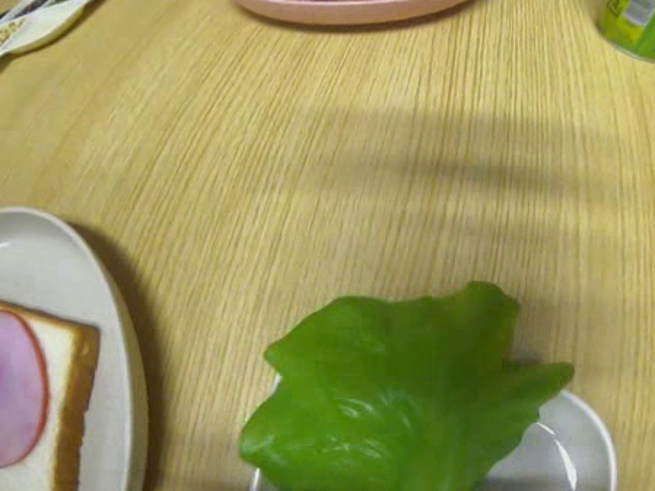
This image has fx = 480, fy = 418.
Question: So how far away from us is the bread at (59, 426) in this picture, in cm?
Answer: 17.5 centimetres.

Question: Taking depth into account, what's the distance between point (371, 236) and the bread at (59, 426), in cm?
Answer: 17.6 centimetres.

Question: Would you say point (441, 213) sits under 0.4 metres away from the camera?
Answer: Yep.

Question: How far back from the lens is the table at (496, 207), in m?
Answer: 0.221 metres.

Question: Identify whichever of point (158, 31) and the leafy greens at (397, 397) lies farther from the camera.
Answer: Point (158, 31).

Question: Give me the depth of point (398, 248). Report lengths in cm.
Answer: 21.7 centimetres.

